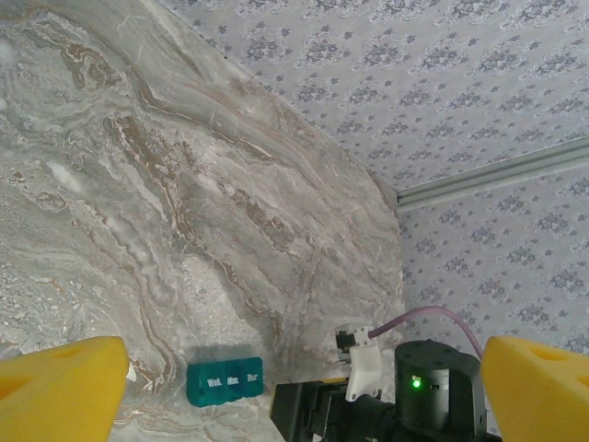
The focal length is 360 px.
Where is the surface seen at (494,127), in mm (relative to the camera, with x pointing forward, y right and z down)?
(675, 369, -177)

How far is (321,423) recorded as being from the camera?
351 mm

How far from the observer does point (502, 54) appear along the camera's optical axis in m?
0.520

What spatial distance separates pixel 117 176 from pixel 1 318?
0.151 metres

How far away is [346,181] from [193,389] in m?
0.466

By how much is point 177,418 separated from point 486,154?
737 millimetres

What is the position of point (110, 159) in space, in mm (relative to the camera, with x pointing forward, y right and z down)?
(350, -183, -60)

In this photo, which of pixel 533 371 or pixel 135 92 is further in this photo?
pixel 135 92

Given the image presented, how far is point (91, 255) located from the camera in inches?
12.51

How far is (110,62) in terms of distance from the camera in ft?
1.219

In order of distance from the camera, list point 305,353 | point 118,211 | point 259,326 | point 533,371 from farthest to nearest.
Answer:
1. point 305,353
2. point 259,326
3. point 118,211
4. point 533,371

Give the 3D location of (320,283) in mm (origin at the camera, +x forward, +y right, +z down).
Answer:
(566, 34, 96)

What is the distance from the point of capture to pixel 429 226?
0.872 meters

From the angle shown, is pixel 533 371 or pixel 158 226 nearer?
pixel 533 371

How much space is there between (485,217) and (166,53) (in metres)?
0.704

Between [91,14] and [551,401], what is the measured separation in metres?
0.468

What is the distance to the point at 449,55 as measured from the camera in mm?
526

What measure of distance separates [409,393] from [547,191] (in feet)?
2.064

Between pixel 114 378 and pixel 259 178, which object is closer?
pixel 114 378

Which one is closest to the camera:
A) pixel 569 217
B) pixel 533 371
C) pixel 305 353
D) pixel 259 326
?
pixel 533 371

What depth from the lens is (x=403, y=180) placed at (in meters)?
0.869

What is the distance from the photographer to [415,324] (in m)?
0.815

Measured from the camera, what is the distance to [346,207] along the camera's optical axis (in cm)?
67.6
